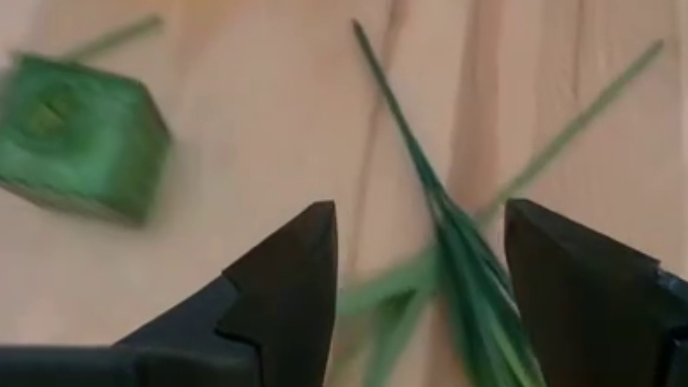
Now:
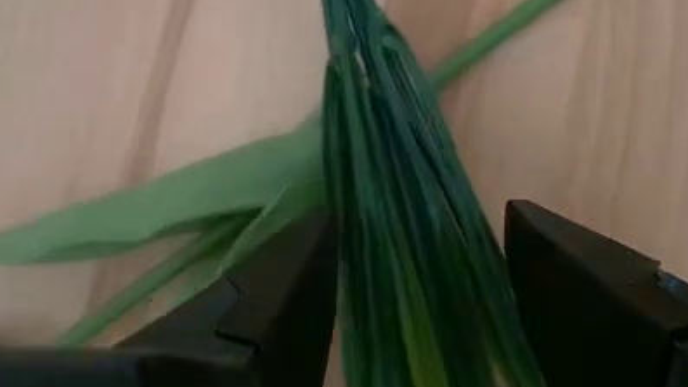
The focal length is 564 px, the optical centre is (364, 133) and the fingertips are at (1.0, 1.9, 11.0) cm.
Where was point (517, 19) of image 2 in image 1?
[507, 192]
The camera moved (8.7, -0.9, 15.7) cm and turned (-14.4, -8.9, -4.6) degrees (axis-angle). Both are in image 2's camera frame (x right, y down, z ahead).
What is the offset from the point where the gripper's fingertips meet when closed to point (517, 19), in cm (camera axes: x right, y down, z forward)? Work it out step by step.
Match in image 1: (507, 192)
Lens distortion: small
Without the rotation = (507, 192) rotated by (14.4, 8.9, 4.6) degrees = (606, 64)
Parallax in x = 606 - 517 = 89 px
Pixels from centre = 606 - 364 = 242 px
Depth = (focal length × move right - pixels from centre × move ahead) / parallax = (564 × 8.7 - 242 × 15.7) / 89 = (4906.8 - 3799.4) / 89 = 1107.4 / 89 = 12.4 cm
Right of the camera = (x - centre x) × depth / focal length = (517 - 364) × 12.4 / 564 = 3.4 cm
Down from the camera = (y - centre y) × depth / focal length = (19 - 133) × 12.4 / 564 = -2.5 cm
From the fingertips = (right, down, depth) - fingertips = (3.4, -2.5, 12.4) - (1.0, 1.9, 11.0) = (2.4, -4.4, 1.4) cm
If I closed now, would that point be between the fingertips? no
